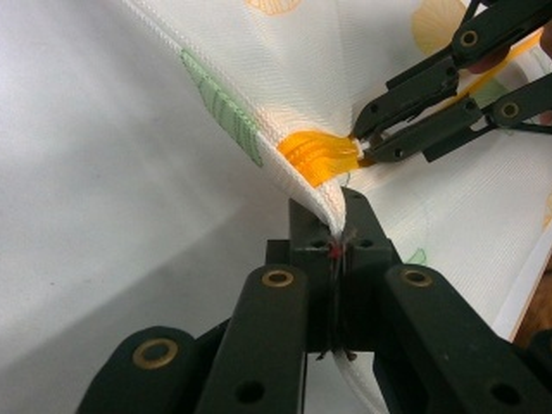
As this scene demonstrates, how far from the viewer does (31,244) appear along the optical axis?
0.118 meters

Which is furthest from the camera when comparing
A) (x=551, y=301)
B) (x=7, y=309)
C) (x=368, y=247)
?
(x=551, y=301)

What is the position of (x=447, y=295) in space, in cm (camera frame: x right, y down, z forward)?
(3.0, 1.5, 6.4)

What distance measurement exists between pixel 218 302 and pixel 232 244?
23mm

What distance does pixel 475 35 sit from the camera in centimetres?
15.7

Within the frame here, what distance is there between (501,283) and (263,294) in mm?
183

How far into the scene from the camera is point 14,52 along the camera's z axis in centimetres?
12.9

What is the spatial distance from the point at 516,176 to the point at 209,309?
21.6 centimetres

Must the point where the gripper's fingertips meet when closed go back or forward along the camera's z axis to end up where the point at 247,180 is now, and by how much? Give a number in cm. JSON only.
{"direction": "forward", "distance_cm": 4.3}

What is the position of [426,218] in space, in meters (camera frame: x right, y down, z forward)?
(0.076, 0.006, 0.186)

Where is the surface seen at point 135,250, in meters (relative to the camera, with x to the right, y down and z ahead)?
(-0.048, 0.015, 0.131)

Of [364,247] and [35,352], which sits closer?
[364,247]

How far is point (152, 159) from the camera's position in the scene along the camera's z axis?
0.142m

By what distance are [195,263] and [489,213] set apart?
0.555 feet

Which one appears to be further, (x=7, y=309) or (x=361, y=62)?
(x=361, y=62)

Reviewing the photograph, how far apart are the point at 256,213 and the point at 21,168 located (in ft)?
0.268

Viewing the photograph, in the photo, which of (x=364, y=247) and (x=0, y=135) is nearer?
(x=364, y=247)

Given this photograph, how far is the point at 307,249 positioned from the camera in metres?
0.080

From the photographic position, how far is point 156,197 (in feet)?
0.456

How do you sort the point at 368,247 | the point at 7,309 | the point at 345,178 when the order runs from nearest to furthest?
the point at 368,247 < the point at 7,309 < the point at 345,178

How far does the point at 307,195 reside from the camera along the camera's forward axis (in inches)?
3.84

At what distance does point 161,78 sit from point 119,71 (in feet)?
0.050

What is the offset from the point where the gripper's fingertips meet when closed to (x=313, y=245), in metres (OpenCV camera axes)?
(-0.006, 0.001, -0.031)

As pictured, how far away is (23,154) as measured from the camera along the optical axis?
123 mm

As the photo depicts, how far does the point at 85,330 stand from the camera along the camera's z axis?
4.68 inches

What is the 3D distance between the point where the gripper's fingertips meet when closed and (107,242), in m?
0.072

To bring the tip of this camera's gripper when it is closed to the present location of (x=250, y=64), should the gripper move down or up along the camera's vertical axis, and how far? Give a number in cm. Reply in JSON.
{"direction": "up", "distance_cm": 6.4}
